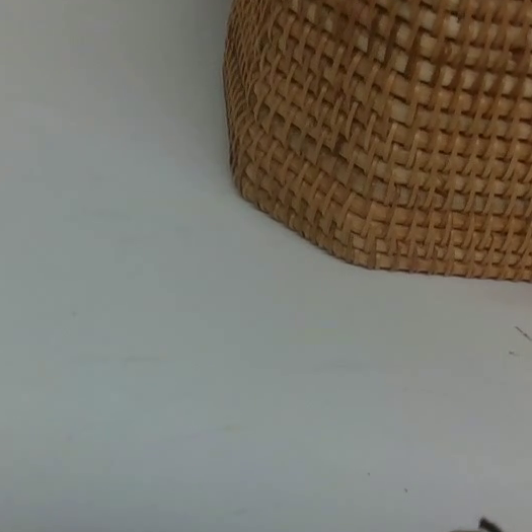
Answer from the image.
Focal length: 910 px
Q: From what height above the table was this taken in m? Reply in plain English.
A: It's 0.202 m up.
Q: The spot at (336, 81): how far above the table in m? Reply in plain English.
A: It's 0.063 m up.
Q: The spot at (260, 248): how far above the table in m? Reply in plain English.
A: Its height is 0.000 m.
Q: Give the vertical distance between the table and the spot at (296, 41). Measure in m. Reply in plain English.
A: It's 0.066 m up.
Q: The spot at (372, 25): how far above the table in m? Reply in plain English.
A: Its height is 0.085 m.
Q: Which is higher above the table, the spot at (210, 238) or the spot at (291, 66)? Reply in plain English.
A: The spot at (291, 66) is higher.
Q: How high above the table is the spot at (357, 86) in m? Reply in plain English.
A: Its height is 0.065 m.
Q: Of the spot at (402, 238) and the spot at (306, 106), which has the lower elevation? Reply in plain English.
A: The spot at (402, 238) is lower.
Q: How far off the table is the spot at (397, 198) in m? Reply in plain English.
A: Its height is 0.033 m.
